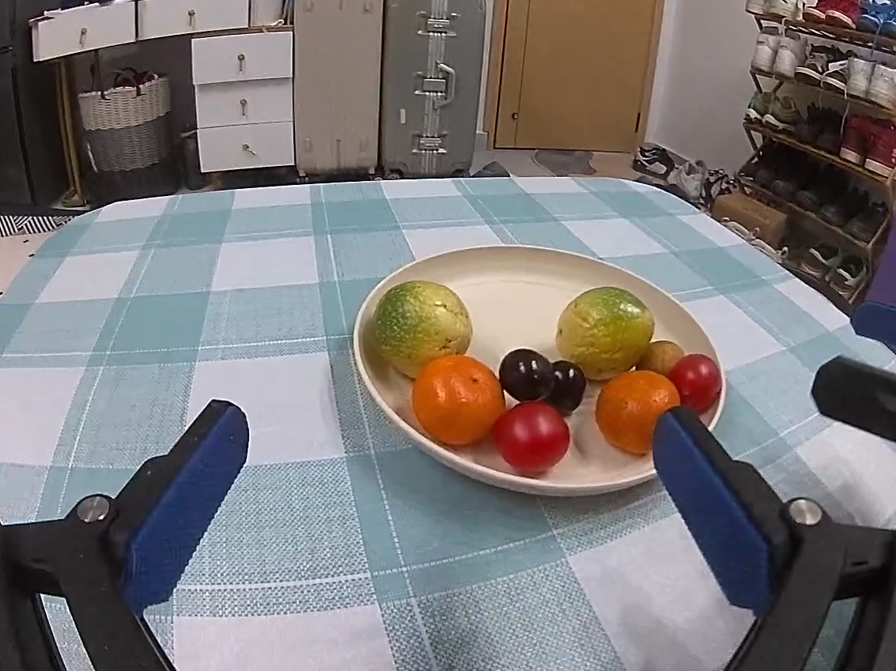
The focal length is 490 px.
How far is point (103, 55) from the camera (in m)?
1.694
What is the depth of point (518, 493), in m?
0.220
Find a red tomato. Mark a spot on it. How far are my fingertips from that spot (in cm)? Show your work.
Where the fingertips would meet: pixel (448, 390), depth ≈ 13.1 cm
Red tomato: pixel (531, 434), depth ≈ 21.6 cm
Ahead = object depth − fingertip depth = 21.6 − 13.1 = 8.5 cm
Right of the fingertips ≈ 3.8 cm
Down from the fingertips ≈ 4.5 cm
Straight-line distance = √(ahead² + right² + down²) = √(8.5² + 3.8² + 4.5²) = 10.3 cm
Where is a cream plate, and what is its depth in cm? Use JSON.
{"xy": [512, 292], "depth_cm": 36.5}
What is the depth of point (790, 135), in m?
1.638
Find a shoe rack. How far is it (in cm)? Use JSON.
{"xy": [803, 96], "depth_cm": 165.7}
